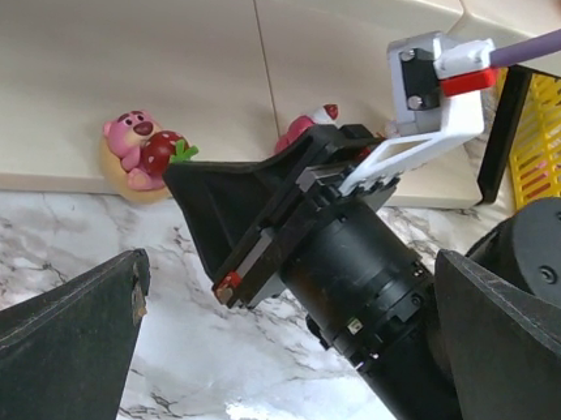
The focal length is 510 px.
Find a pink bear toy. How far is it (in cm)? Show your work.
Location: (127, 135)
Edge pixels: (131, 111), (135, 189)
Apparent size = √((135 - 131)² + (189 - 111)²) = 78 px
Actual size ≈ 5.4 cm
Distance = focal length × actual size / apparent size = 510 × 5.4 / 78 = 35.3 cm
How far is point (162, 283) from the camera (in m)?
0.37
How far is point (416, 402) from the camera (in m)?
0.21
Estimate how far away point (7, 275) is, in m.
0.32
